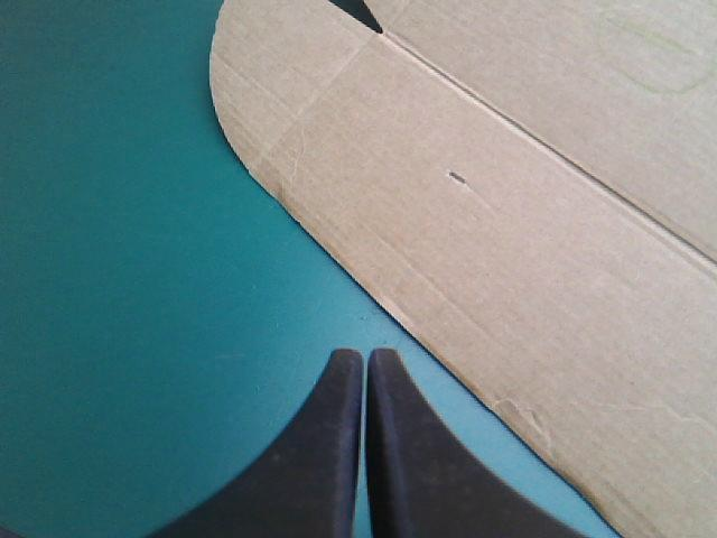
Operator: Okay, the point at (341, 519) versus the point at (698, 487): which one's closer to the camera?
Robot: point at (341, 519)
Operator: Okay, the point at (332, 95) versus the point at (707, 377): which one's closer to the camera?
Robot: point at (707, 377)
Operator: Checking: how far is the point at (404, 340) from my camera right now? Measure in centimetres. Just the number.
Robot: 24
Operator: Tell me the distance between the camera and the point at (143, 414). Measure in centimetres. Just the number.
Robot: 24
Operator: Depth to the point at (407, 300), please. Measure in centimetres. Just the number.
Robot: 24
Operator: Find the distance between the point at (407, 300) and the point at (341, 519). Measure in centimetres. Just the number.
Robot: 18
